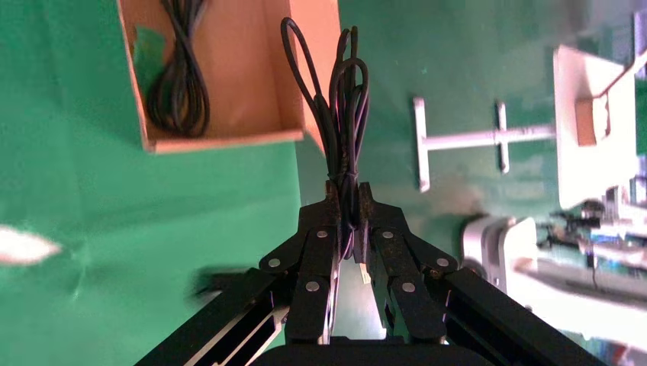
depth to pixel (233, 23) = 0.413 meters
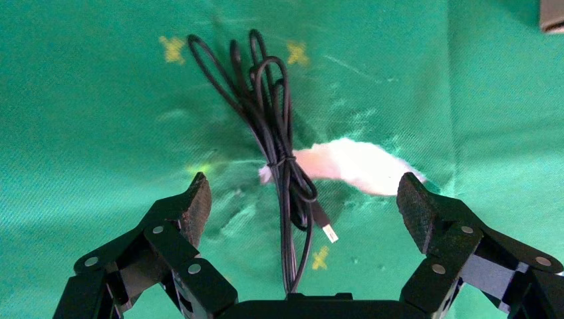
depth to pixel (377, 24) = 0.164 meters
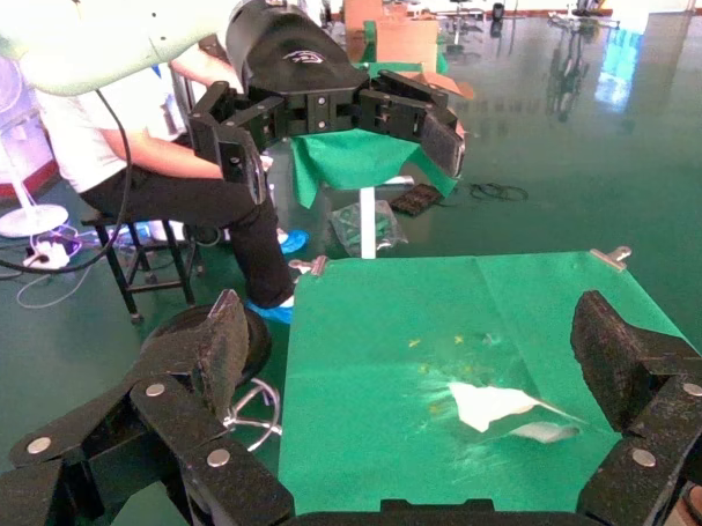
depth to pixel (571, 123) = 3.601 meters
